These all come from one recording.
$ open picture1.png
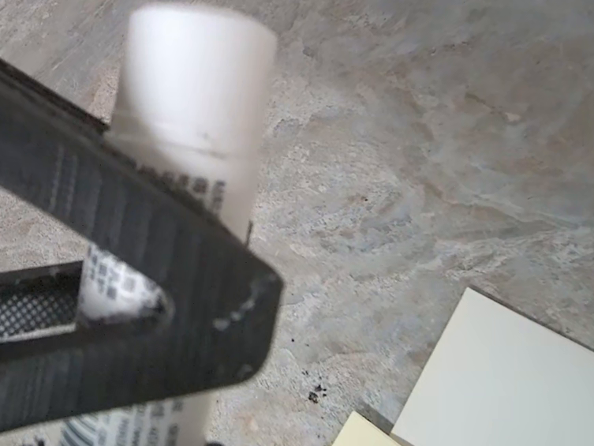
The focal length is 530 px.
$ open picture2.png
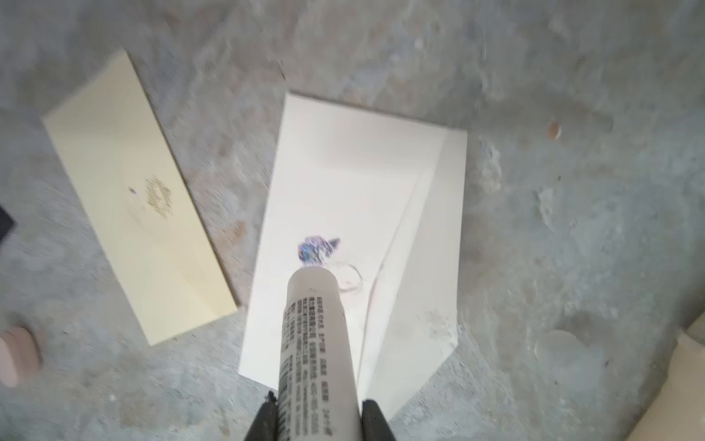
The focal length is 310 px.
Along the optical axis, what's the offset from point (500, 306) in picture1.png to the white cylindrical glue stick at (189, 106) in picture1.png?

-0.289m.

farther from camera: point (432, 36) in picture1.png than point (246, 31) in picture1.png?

Yes.

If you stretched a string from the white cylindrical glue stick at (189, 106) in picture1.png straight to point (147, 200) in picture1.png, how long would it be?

0.017m.

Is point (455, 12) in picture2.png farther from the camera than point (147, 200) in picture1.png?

Yes.

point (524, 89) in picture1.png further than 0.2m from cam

Yes.

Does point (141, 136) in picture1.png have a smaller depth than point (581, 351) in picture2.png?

Yes.

